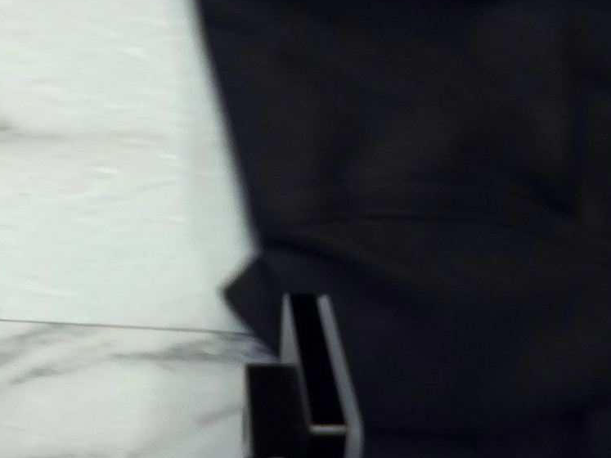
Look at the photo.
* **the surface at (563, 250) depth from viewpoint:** 264 mm
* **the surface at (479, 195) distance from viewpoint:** 246 mm
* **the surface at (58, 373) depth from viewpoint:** 215 mm
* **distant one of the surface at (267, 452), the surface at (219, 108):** the surface at (219, 108)
